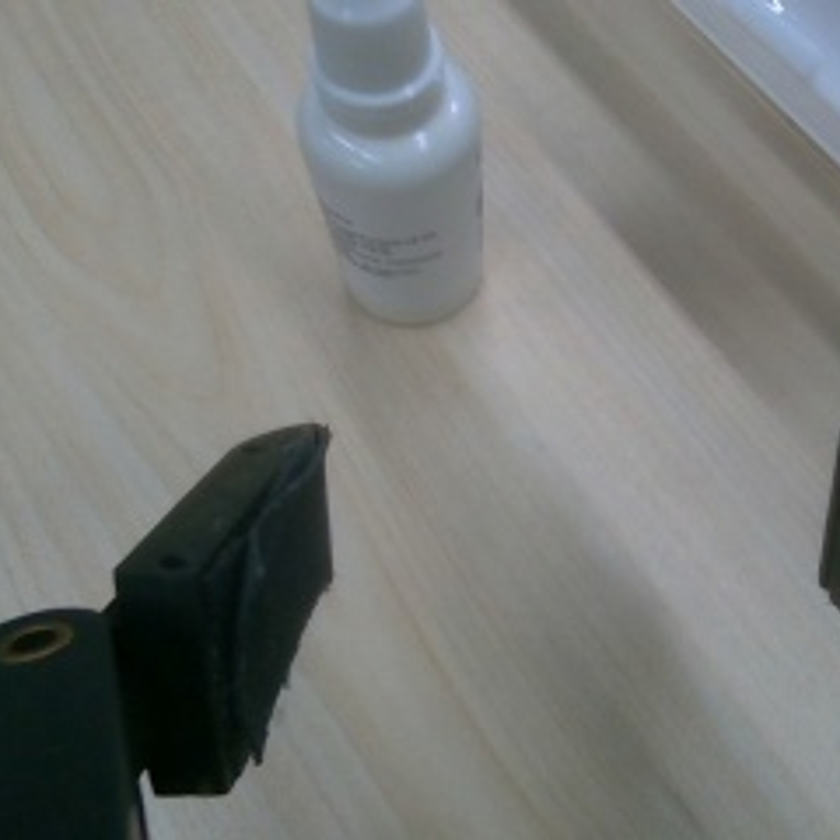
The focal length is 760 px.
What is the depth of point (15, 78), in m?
0.189
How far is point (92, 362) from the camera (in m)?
0.164
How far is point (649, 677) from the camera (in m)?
0.145
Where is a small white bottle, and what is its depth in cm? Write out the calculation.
Location: (386, 120)
Edges: (309, 162), (477, 162)
Size in the image = 477 − 309 = 168 px
Physical size ≈ 2.8 cm
Depth = focal length × physical size / size in the image = 760 × 2.8 / 168 = 12.7 cm
